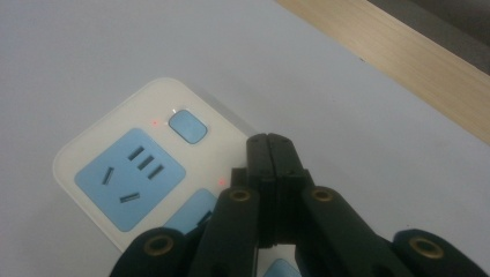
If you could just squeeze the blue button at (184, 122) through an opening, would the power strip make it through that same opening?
no
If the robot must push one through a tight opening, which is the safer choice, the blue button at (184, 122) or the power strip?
the blue button
